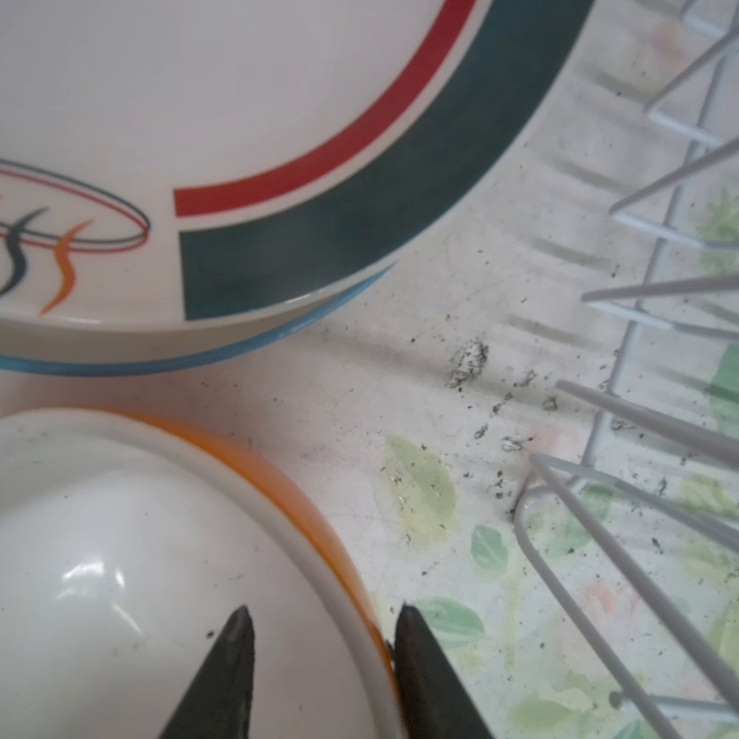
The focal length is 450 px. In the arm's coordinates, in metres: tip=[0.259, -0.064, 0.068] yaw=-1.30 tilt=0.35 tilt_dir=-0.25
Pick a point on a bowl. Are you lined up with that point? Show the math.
Bowl: pixel (83, 536)
Going straight down, the gripper lands at: (290, 513)
Gap right in the picture ~ -0.058 m
Gap up in the picture ~ 0.008 m (measured parallel to the ground, though from here the point appears below the landing spot)
Picture right, in the arm's axes = (cos(yaw), sin(yaw)) = (cos(-1.30), sin(-1.30)) = (0.267, -0.964)
Picture up, in the arm's axes = (-sin(yaw), cos(yaw)) = (0.964, 0.267)
Move = gap right * picture right + gap up * picture up = -0.058 * (0.267, -0.964) + 0.008 * (0.964, 0.267) = (-0.008, 0.058) m
Goal = tip + move = (0.259, -0.064) + (-0.008, 0.058) = (0.251, -0.006) m
Distance to move = sqrt((-0.008)**2 + 0.058**2) = 0.059 m
Lined up (within 0.02 m)? 0.059 >= 0.02, so no
